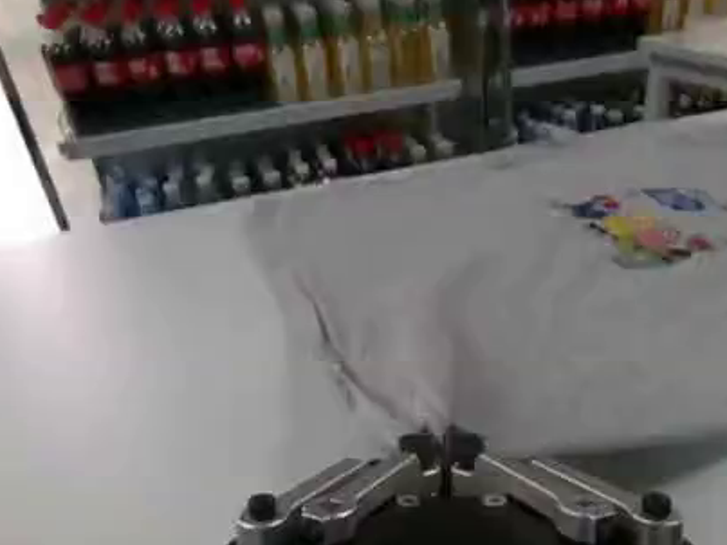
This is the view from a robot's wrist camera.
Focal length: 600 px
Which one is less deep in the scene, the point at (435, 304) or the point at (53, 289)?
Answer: The point at (435, 304).
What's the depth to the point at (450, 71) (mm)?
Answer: 1413 millimetres.
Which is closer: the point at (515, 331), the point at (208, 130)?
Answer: The point at (515, 331).
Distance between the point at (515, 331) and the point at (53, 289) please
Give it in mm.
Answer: 389 millimetres.
